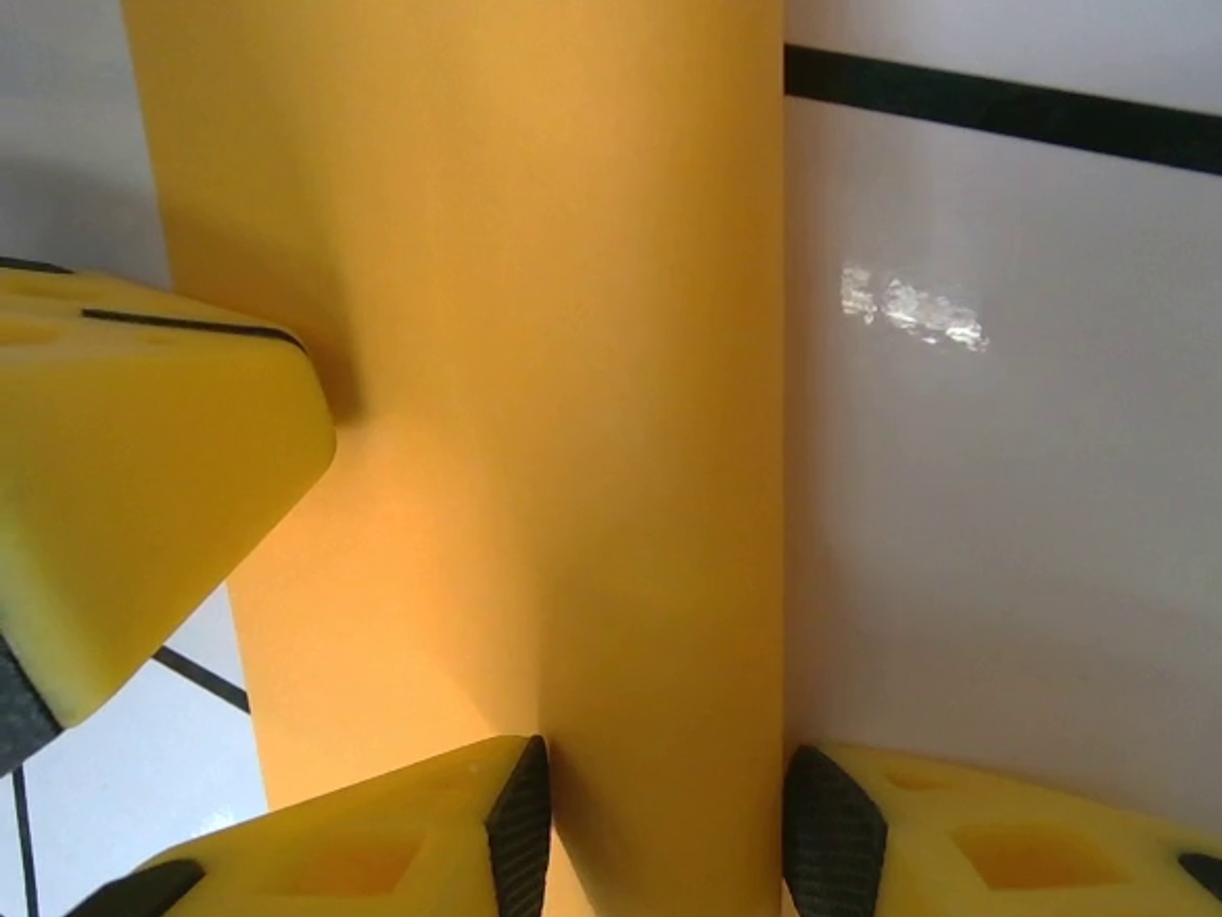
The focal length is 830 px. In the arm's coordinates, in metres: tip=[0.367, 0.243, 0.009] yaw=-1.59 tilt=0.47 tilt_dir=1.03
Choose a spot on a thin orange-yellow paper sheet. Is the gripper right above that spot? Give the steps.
Thin orange-yellow paper sheet: at (494, 178)
Going straight down, the gripper lands at: (686, 775)
Offset right in the image ≈ -0.016 m
Offset up in the image ≈ 0.065 m
Image right, in the arm's axes = (cos(yaw), sin(yaw)) = (cos(-1.59), sin(-1.59)) = (-0.019, -1.000)
Image up, in the arm's axes = (-sin(yaw), cos(yaw)) = (1.000, -0.019)
Move = offset right · image right + offset up · image up = -0.016 · (-0.019, -1.000) + 0.065 · (1.000, -0.019) = (0.065, 0.015) m
New position = tip + move = (0.367, 0.243) + (0.065, 0.015) = (0.432, 0.258) m
Length of the move = √(0.065² + 0.015²) = 0.067 m
Lined up (within 0.02 m)? 0.067 ≥ 0.02, so no
